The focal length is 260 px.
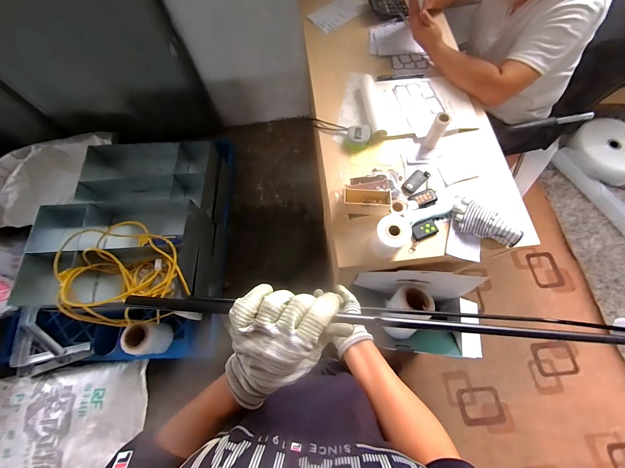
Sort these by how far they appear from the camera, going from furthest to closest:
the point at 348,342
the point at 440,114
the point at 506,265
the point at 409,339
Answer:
1. the point at 506,265
2. the point at 409,339
3. the point at 440,114
4. the point at 348,342

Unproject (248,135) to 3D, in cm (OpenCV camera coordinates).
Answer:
(-40.1, -62.2, 166.1)

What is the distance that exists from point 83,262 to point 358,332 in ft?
3.299

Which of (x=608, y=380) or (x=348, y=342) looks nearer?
(x=348, y=342)

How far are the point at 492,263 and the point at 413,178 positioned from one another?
3.251 feet

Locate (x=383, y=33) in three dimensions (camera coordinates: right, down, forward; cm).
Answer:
(23.6, -67.0, 88.4)

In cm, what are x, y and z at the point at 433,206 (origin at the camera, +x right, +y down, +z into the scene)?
(31.1, -7.1, 67.9)

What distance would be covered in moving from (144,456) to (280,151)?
5.084 feet

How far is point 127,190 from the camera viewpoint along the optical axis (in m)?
1.246

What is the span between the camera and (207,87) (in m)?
1.419

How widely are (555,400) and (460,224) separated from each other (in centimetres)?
110.3

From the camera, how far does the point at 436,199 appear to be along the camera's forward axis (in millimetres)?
678

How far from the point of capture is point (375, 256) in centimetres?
64.2

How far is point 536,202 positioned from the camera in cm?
147.0

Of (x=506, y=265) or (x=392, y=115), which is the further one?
(x=506, y=265)

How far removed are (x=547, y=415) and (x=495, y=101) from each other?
127.3 centimetres

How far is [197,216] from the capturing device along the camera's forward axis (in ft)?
3.286

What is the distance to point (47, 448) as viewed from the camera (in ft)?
3.204

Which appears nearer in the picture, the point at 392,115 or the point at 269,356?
the point at 269,356

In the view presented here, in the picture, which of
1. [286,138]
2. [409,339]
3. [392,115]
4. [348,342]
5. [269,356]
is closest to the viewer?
[269,356]

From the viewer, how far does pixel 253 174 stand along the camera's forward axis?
5.202 ft

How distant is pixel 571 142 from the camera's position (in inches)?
61.98

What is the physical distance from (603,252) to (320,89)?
5.512 feet
